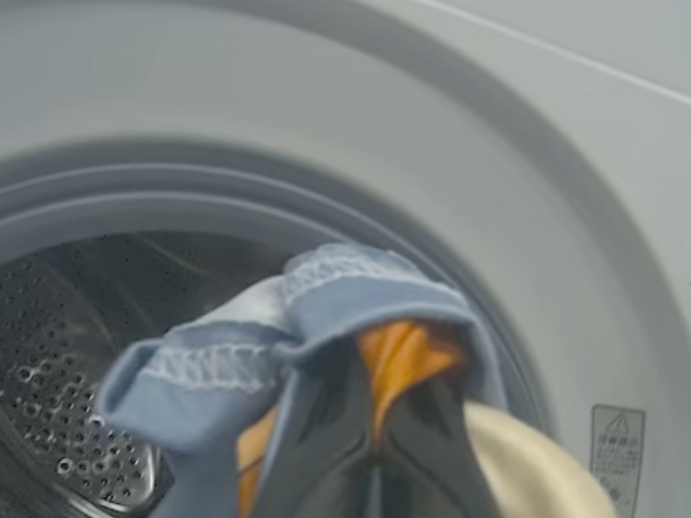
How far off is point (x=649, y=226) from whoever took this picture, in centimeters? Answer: 25.9
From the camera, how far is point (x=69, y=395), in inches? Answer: 15.4
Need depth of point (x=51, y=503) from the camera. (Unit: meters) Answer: 0.397
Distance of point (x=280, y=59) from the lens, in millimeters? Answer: 248
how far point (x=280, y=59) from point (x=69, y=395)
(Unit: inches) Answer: 9.7
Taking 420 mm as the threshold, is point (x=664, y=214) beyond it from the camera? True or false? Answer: False
